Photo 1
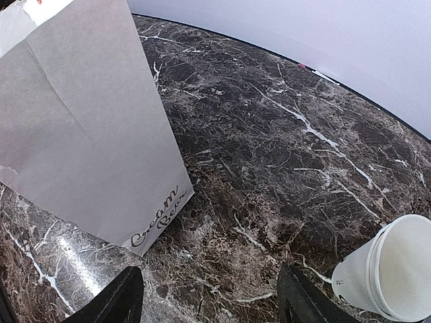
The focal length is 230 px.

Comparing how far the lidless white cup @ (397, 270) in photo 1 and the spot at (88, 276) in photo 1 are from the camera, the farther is the spot at (88, 276) in photo 1.
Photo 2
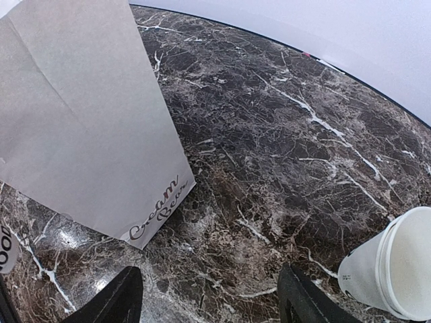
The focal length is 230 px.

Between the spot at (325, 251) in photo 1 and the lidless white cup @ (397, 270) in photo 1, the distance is 132 mm.
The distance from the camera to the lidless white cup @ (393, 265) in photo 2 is 112 mm.
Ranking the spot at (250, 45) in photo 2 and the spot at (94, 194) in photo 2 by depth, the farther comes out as the spot at (250, 45) in photo 2.
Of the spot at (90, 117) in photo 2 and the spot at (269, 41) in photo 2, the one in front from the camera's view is the spot at (90, 117) in photo 2.
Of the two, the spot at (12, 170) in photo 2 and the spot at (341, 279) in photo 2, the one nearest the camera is the spot at (12, 170) in photo 2.
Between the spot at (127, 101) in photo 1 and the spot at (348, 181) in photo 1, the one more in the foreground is the spot at (127, 101) in photo 1.
